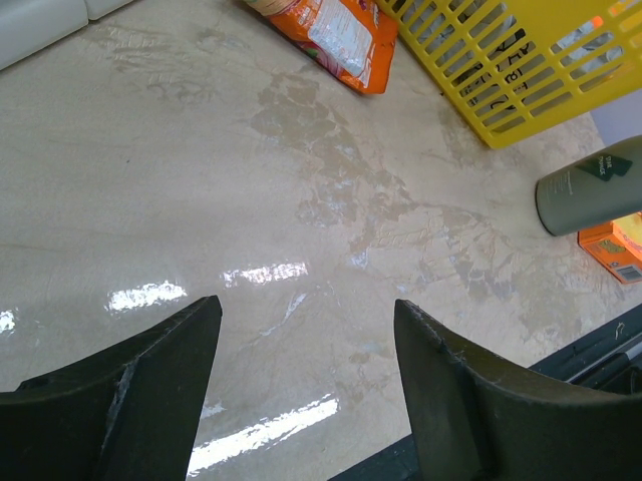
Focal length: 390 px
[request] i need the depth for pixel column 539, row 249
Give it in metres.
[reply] 0.454 metres
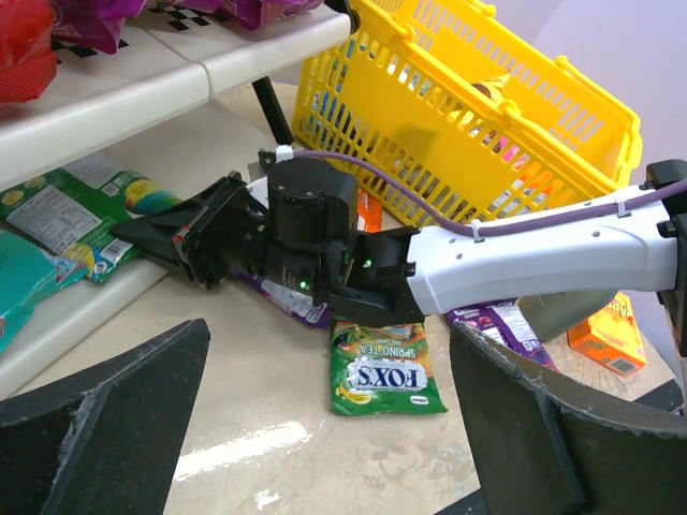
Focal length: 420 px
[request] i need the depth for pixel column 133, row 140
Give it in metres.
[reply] 0.500 metres
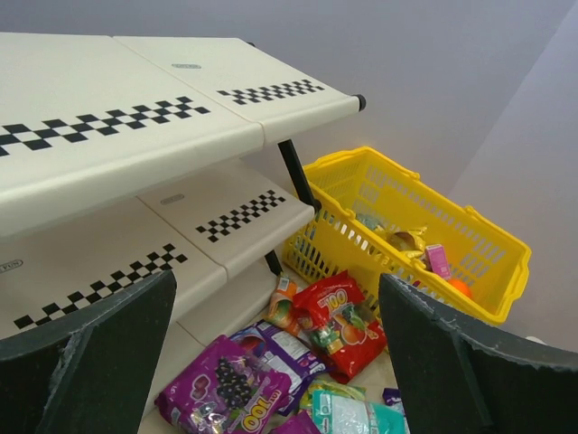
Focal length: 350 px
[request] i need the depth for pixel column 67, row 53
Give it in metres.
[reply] 0.340 metres
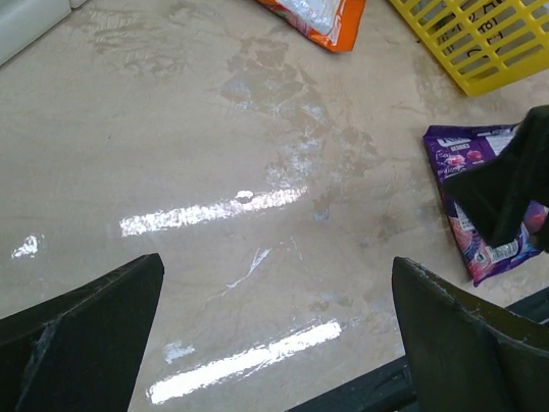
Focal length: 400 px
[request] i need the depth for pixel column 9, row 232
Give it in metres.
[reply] 0.270 metres
